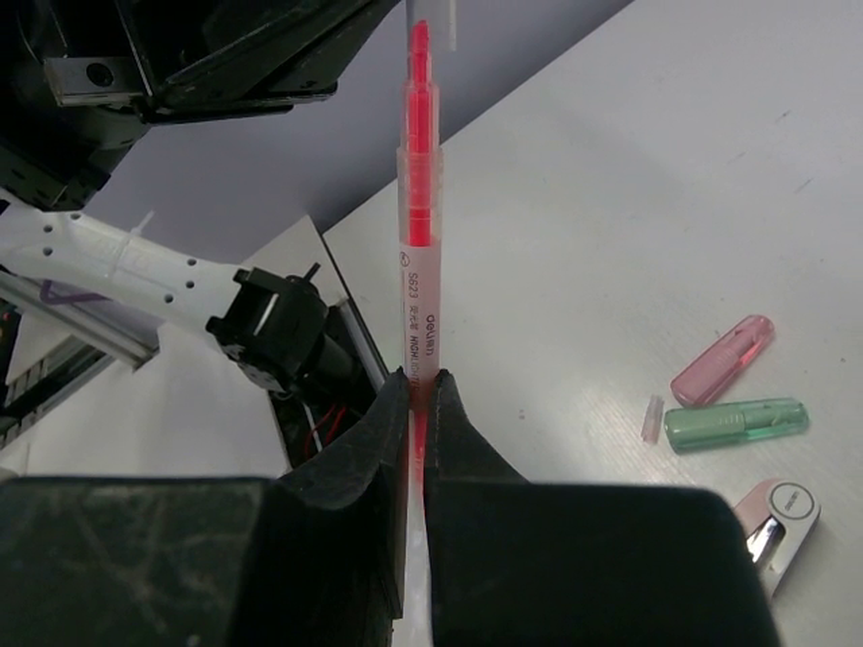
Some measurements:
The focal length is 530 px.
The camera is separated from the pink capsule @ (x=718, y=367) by 368 mm.
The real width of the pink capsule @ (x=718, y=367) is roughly 26 mm.
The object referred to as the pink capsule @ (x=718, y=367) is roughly 87 mm long.
